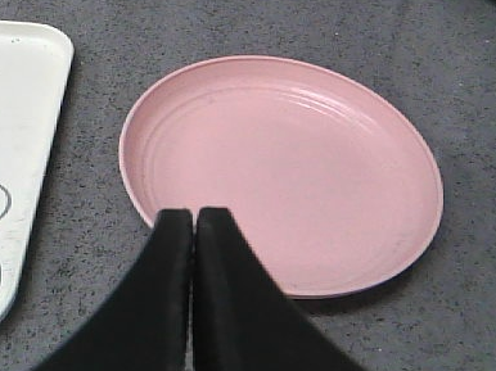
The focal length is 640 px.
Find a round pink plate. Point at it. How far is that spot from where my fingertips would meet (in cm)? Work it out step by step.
Where the fingertips would meet: pixel (194, 257), depth ≈ 12.0 cm
Round pink plate: pixel (327, 177), depth ≈ 40.7 cm
Forward = object depth − fingertip depth = 40.7 − 12.0 = 28.7 cm
Right of the fingertips ≈ 8.5 cm
Down from the fingertips ≈ 2.0 cm
Straight-line distance = √(forward² + right² + down²) = √(28.7² + 8.5² + 2.0²) = 30.0 cm
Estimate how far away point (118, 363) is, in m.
0.069
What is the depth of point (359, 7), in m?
0.589
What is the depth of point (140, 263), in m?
0.094
